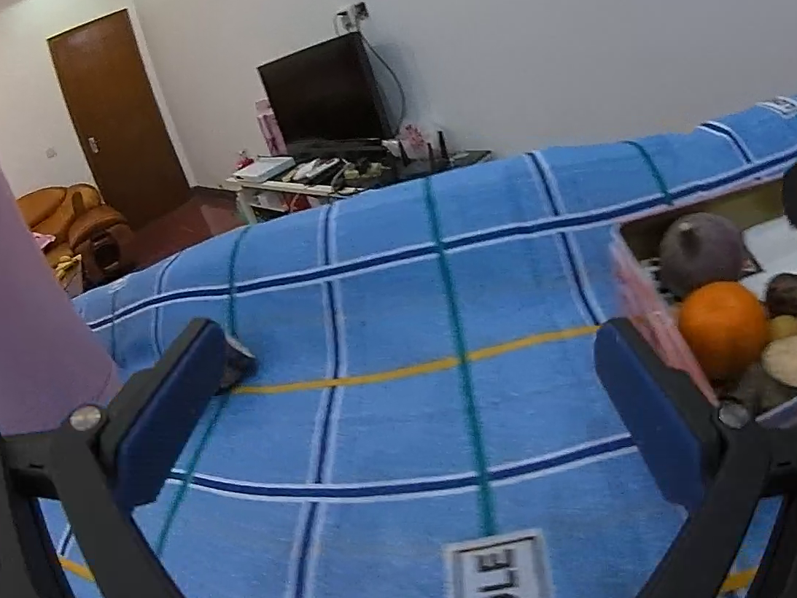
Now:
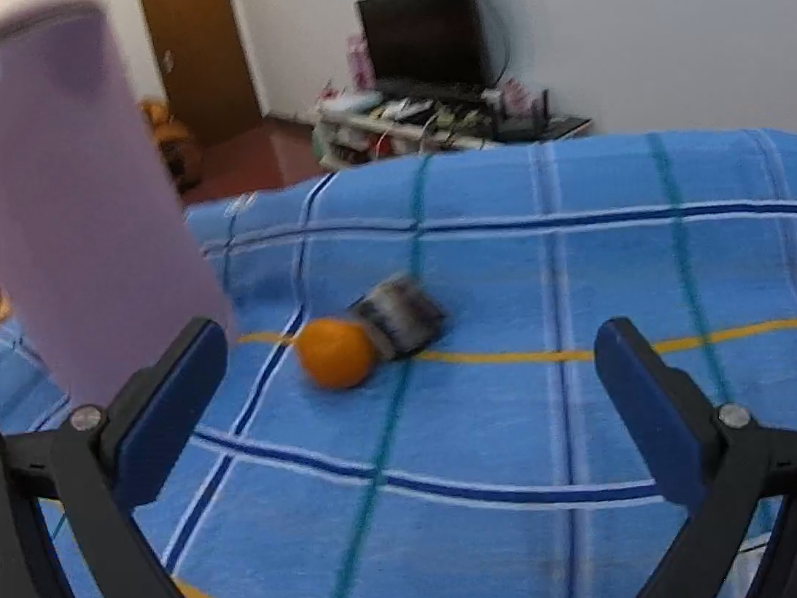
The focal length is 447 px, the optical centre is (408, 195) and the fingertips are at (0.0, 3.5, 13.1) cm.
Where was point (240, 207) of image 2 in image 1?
[118, 286]
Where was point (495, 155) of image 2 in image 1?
[294, 219]
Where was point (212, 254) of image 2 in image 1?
[103, 326]
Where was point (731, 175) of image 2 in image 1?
[501, 202]
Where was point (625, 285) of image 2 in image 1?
[395, 316]
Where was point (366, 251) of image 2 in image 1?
[197, 311]
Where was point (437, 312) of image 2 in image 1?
[242, 355]
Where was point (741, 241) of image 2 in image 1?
[515, 261]
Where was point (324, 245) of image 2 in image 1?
[170, 310]
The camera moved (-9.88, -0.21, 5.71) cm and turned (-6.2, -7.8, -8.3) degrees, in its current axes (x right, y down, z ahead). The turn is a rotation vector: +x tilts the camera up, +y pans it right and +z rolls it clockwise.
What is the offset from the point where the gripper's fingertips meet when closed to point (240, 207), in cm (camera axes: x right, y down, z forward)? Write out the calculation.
Same point in image 1: (118, 286)
Lens distortion: too large to triangulate
Estimated depth ≈ 34.2 cm
Right of the camera ≈ -13.5 cm
Down from the camera ≈ 1.0 cm
From the fingertips = (right, down, depth) − fingertips = (-13.5, 1.0, 34.2) − (0.0, 3.5, 13.1) = (-13.5, -2.5, 21.1) cm
If I closed now, would that point be between the fingertips? no
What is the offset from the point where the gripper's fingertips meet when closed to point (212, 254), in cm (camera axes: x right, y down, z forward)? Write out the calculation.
Same point in image 1: (103, 326)
Lens distortion: too large to triangulate
Estimated depth ≈ 33.0 cm
Right of the camera ≈ -15.7 cm
Down from the camera ≈ 4.8 cm
From the fingertips = (right, down, depth) − fingertips = (-15.7, 4.8, 33.0) − (0.0, 3.5, 13.1) = (-15.7, 1.3, 19.9) cm
If I closed now, would that point be between the fingertips? no
